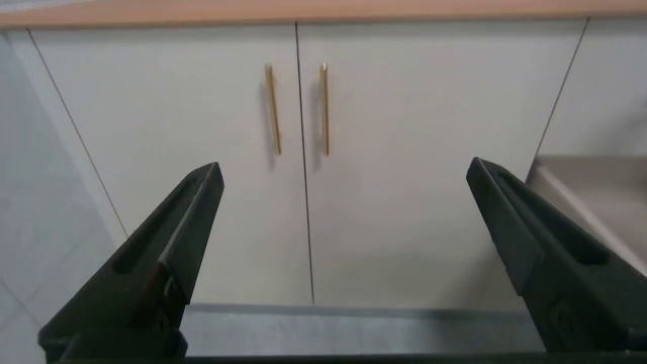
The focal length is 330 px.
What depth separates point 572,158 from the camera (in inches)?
21.25

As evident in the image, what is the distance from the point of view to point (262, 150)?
0.547 meters

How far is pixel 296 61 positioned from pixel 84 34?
29.7 cm

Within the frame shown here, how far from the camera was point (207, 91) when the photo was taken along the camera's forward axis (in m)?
0.493

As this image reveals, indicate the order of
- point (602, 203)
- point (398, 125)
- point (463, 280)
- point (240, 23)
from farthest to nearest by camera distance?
point (463, 280) → point (602, 203) → point (398, 125) → point (240, 23)

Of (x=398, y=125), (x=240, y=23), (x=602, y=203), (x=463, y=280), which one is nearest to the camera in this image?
(x=240, y=23)

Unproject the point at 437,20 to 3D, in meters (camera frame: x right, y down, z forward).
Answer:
(0.146, -0.215, 0.427)

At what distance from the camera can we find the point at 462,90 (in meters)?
0.481

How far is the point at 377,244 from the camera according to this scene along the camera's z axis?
2.165 feet

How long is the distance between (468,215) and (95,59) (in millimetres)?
657

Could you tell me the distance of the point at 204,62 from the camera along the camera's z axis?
1.539 feet

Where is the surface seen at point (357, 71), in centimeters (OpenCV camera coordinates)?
(4.7, -16.4, 47.0)

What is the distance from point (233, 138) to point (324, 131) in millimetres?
153

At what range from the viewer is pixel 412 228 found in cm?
63.5

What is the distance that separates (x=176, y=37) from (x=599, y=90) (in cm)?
60.6

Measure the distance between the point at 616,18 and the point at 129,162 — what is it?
2.442 feet

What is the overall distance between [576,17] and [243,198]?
1.828ft

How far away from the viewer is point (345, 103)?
1.635 feet

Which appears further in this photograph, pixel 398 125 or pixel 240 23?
pixel 398 125

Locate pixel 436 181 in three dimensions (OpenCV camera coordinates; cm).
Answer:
(19.3, -0.9, 57.3)

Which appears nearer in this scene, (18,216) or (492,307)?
(18,216)

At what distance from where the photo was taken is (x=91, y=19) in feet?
1.436

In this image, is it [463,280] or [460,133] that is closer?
[460,133]
